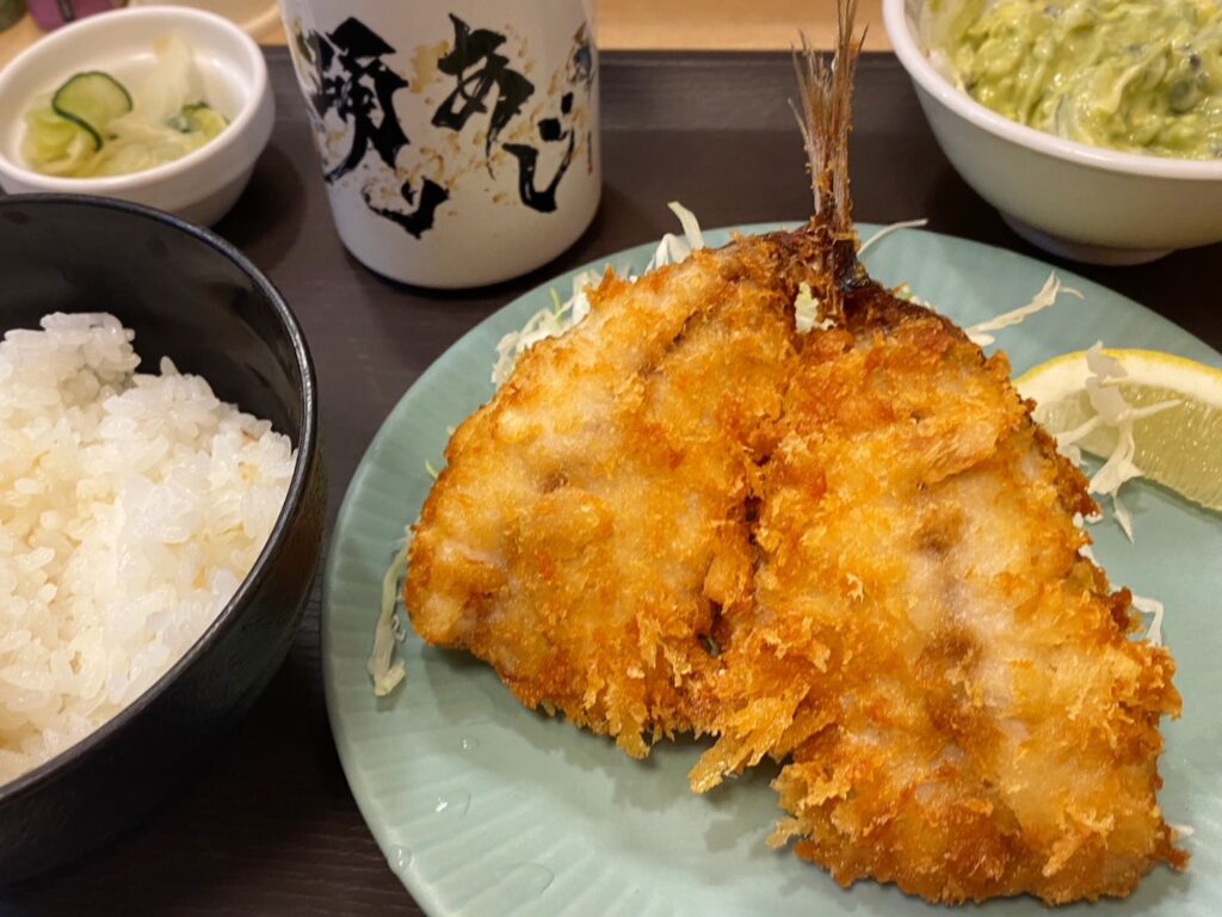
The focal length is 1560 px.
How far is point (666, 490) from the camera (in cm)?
30.9
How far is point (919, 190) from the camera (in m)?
0.414
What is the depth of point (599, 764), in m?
0.307
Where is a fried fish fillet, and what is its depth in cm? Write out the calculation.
Location: (937, 635)
Endpoints: (850, 294), (1016, 890)
Span in the image = √((1016 - 850)² + (890 - 294)²) = 619 px
True span ≈ 11.5 cm
Depth = focal length × true span / span in the image = 1560 × 11.5 / 619 = 29.0 cm
